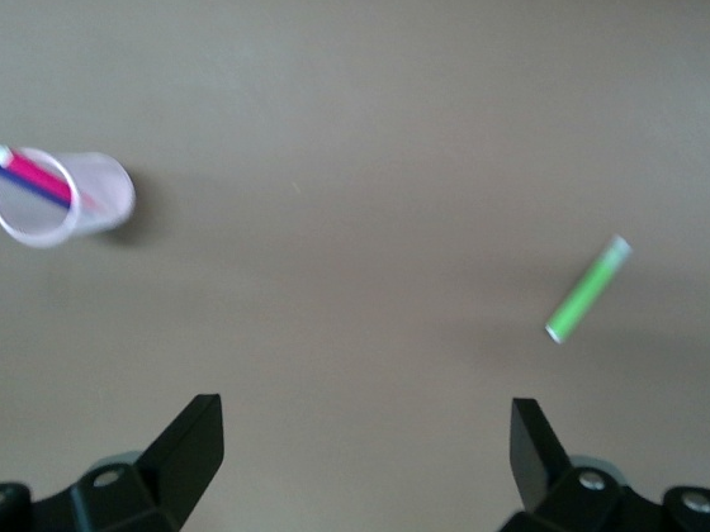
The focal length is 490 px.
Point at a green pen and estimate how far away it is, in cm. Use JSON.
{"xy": [600, 272], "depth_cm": 54.3}
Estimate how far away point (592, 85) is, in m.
0.518
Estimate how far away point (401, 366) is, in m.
0.582
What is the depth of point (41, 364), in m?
0.608
